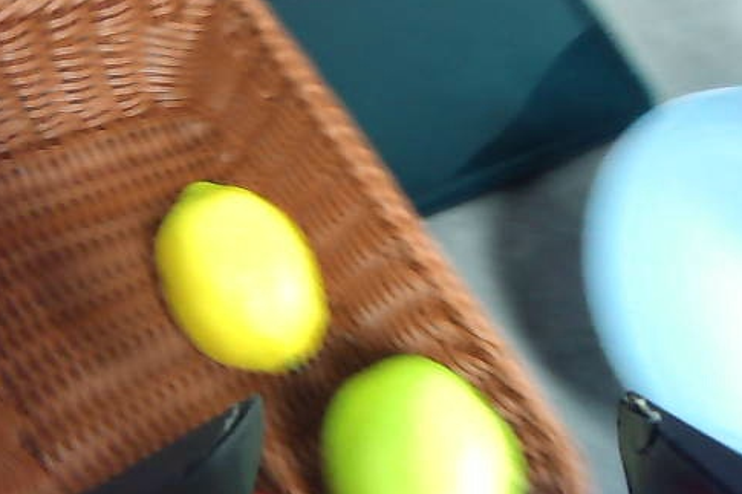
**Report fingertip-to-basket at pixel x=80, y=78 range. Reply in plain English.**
9.9 in, roughly.

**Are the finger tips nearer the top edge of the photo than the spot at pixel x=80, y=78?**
No.

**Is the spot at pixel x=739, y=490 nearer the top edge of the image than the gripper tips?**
No.

